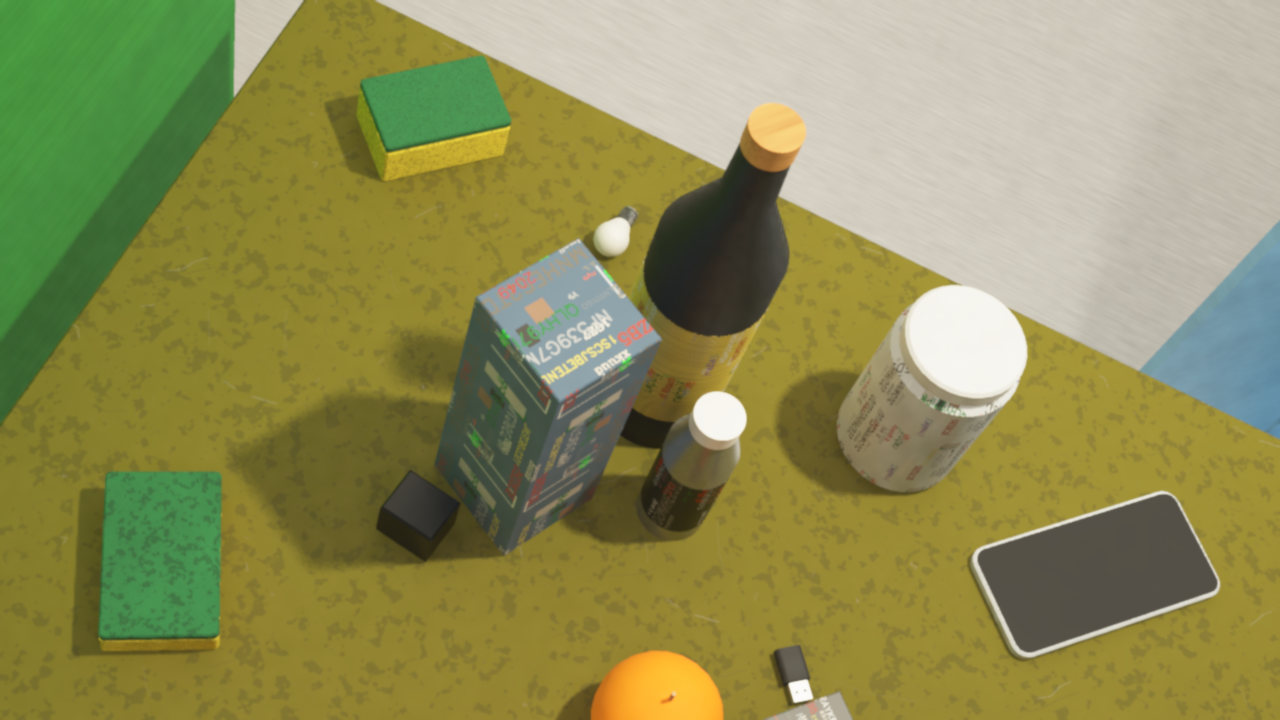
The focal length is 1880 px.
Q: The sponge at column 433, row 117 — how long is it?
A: 9 cm
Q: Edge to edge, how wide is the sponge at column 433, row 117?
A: 7 cm
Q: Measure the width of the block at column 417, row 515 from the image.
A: 4 cm
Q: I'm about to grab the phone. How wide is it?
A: 8 cm
